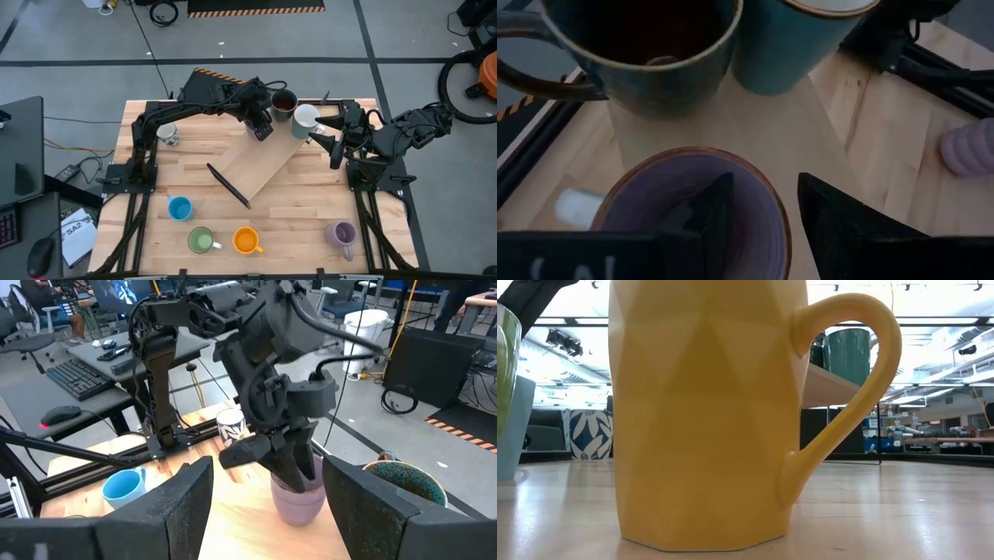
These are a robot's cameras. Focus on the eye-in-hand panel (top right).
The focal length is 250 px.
Operator: Is the closest approach of the TCP's axis to the lilac mug seen at (x=669, y=180) within 24 millimeters? True or false?
Robot: false
Operator: What is the remaining forward travel for the fingers to reach the lilac mug seen at (x=669, y=180)? Roughly is fine.
Robot: Estimated 7 millimeters.
